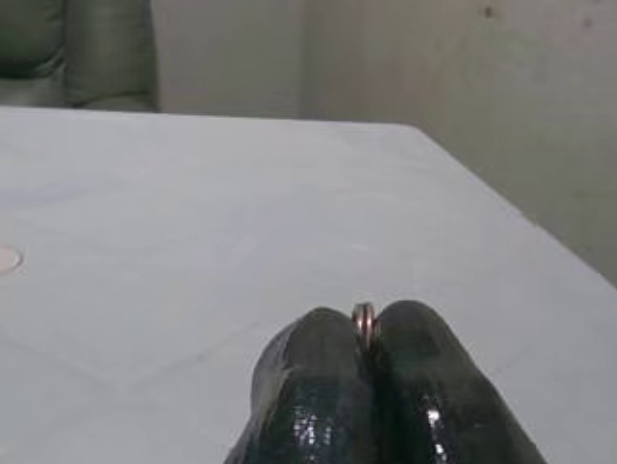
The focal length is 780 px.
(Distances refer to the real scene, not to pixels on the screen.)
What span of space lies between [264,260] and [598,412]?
0.721 ft

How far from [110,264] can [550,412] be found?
0.26 metres

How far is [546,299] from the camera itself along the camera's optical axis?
47.8 centimetres

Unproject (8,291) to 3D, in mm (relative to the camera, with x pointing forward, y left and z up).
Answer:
(421, 163, -32)

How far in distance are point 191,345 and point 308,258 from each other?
138 millimetres

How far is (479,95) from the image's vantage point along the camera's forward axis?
92.9 centimetres

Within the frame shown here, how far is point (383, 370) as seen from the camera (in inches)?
3.29

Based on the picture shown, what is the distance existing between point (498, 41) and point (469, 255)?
44.0 cm

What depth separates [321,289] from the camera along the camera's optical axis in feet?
1.51

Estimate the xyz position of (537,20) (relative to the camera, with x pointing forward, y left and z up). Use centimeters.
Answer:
(83.7, -23.7, 21.8)

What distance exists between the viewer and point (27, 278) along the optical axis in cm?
43.8

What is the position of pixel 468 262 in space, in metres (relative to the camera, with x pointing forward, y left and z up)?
(0.521, -0.105, -0.021)

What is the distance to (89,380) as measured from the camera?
0.35 metres

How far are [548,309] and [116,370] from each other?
0.25 m

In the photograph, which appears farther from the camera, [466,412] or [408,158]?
[408,158]

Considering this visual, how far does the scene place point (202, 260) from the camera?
1.587 feet

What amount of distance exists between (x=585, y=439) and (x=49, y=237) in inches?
13.35

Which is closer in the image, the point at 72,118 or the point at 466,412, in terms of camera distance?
the point at 466,412

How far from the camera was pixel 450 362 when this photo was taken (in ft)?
0.27

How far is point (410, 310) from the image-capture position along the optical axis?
97 mm
